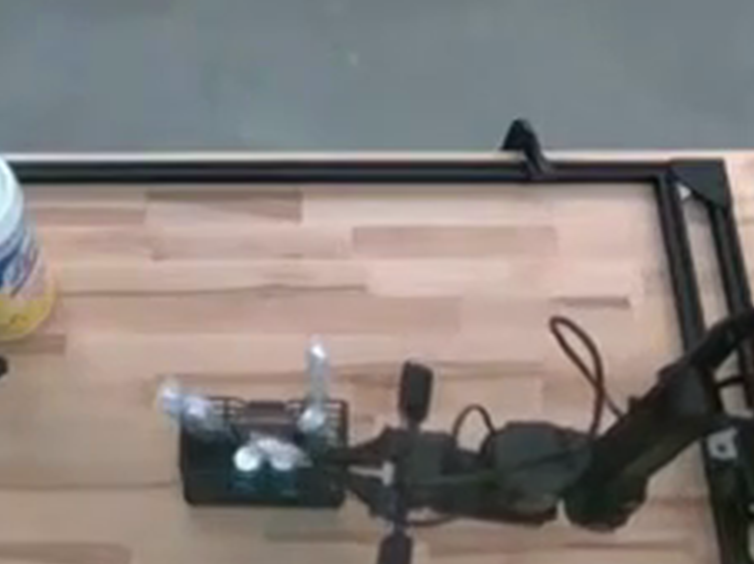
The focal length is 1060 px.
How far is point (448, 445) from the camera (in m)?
0.854
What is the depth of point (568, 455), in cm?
82.2
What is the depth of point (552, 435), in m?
0.829
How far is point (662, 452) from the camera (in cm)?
79.0
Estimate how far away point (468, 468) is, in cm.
89.3
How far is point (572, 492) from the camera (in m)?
0.863
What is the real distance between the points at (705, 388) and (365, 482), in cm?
29.1
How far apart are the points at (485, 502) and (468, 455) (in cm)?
4.1
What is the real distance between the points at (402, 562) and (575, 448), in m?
0.167
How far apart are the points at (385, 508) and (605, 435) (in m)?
0.189
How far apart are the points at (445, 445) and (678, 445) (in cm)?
17.3
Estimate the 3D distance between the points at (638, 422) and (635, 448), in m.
0.022
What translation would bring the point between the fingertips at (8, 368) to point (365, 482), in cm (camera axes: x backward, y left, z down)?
-9.5, -28.2, 10.1
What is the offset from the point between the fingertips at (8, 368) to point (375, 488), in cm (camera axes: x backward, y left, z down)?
-8.4, -28.9, 10.5
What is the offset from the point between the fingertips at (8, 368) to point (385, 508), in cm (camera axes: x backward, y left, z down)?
-8.9, -29.8, 12.2
